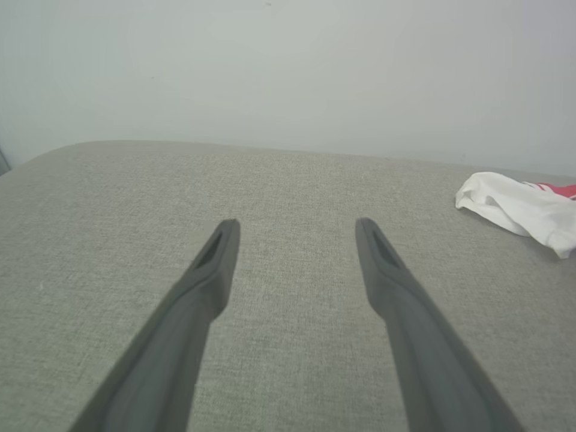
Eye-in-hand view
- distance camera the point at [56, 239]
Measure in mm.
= 237
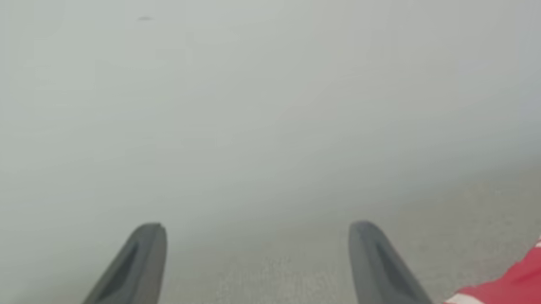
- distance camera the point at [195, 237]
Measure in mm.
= 539
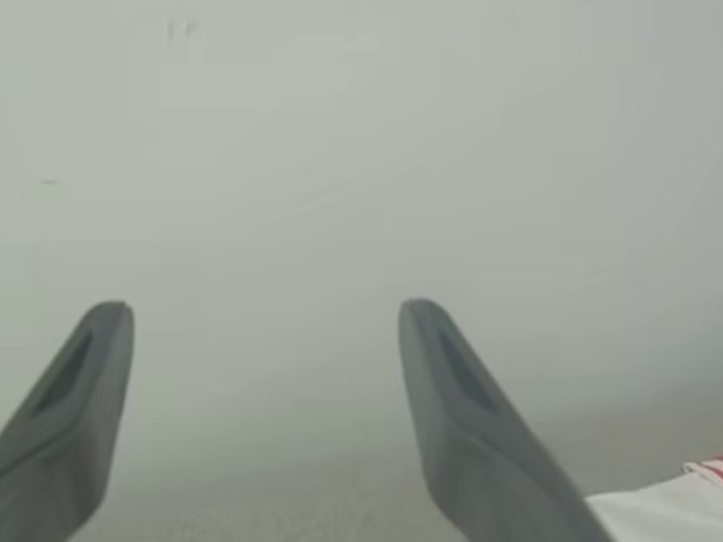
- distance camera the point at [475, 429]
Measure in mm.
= 80
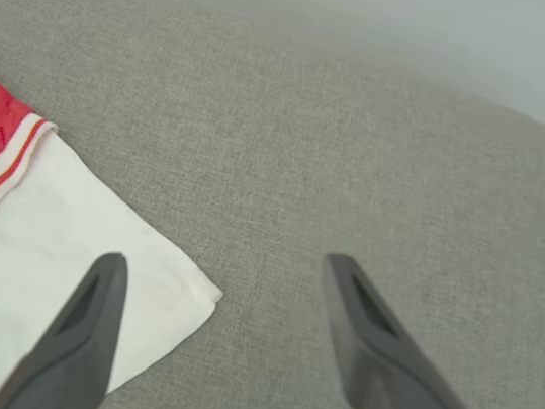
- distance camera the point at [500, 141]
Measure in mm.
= 353
